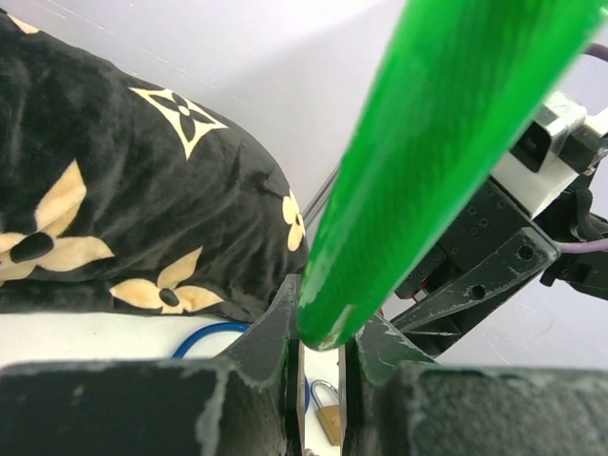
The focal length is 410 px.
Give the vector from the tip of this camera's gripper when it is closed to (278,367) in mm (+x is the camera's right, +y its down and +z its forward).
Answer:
(-12, 4, -79)

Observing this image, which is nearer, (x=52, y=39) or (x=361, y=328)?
(x=361, y=328)

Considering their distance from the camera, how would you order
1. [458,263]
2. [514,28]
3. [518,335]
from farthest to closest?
[518,335]
[458,263]
[514,28]

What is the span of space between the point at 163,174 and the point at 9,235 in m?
0.17

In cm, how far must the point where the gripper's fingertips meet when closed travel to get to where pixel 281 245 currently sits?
51.6

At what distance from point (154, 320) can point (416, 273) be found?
1.250 feet

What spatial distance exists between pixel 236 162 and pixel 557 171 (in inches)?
18.00

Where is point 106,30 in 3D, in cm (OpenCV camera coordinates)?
(-28.2, -28.3, 60.4)

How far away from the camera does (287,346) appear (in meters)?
0.09

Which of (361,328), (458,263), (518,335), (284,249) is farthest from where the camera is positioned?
(518,335)

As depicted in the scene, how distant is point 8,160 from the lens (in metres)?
0.36

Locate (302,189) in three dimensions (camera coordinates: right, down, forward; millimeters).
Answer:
(-2, -101, 1083)

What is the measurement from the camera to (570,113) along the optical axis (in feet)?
0.62

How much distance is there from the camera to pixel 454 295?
0.693ft

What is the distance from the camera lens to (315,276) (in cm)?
7.7

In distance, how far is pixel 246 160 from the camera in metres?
0.62

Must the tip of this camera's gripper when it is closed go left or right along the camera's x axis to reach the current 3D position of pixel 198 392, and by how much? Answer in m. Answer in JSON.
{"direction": "left", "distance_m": 0.016}

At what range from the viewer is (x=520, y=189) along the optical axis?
0.22m

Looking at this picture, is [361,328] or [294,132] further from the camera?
[294,132]

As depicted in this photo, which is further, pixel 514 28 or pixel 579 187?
pixel 579 187

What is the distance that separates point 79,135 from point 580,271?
0.47 meters

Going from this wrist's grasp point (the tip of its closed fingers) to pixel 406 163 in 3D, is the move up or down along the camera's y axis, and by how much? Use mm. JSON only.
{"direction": "up", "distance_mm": 28}

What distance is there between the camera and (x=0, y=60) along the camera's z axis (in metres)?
0.40

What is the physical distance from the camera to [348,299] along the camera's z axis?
0.248ft

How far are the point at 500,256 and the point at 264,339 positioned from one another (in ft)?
0.54

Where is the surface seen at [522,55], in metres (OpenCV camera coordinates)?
(0.022, -0.018, 0.041)

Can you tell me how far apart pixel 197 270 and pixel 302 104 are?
479 mm
